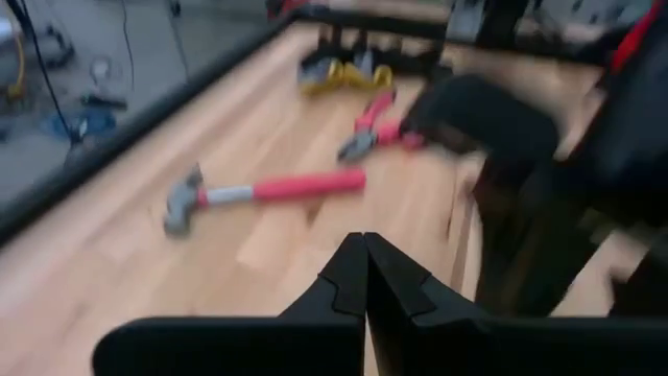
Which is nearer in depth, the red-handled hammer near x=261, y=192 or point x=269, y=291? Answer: Point x=269, y=291
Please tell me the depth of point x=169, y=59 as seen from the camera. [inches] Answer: Around 93.4 in
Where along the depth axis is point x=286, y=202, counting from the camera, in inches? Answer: Around 12.6 in
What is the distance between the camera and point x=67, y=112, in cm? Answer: Around 187.6 cm
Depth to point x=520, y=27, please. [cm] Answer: Around 58.9 cm
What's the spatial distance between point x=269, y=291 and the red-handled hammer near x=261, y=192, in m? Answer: Around 0.095 m
